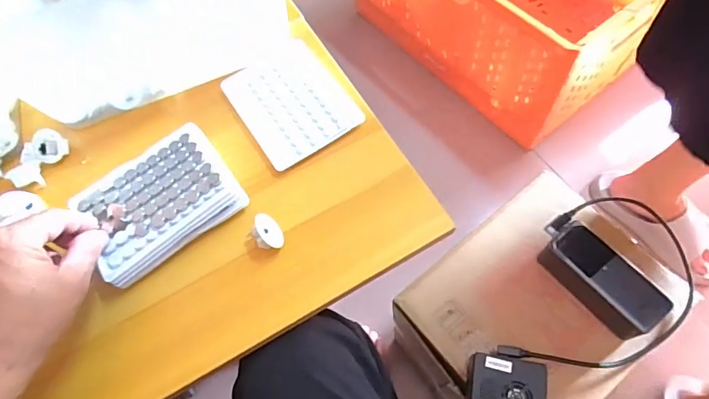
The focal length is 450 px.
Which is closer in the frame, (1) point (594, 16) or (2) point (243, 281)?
(2) point (243, 281)

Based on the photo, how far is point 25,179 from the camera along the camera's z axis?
0.428 metres

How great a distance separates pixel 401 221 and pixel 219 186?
6.32 inches

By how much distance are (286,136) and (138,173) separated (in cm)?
13.6

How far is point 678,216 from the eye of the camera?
2.552 feet

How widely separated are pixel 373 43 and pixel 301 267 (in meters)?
1.121

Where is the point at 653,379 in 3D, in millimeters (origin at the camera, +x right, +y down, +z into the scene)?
(492, 296, 743)

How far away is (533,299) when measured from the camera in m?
0.528

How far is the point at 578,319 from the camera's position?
1.685 feet

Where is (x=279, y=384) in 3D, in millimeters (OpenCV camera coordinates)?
(-60, 149, 363)

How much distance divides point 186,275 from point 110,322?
0.072 metres

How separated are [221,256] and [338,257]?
0.102 metres

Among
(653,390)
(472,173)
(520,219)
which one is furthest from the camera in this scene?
(472,173)

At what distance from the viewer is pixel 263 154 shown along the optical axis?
427 mm

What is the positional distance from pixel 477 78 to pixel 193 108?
0.637 metres

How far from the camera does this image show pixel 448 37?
91.2 centimetres

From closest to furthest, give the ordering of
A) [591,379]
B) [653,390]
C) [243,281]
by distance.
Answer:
[243,281], [591,379], [653,390]

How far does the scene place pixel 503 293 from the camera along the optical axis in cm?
53.7

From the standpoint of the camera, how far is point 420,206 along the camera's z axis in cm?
39.8

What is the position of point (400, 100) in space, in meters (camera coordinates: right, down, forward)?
(0.113, -0.242, 1.100)

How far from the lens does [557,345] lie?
50.2cm

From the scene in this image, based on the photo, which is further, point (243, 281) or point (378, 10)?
point (378, 10)

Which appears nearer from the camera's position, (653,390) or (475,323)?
(475,323)
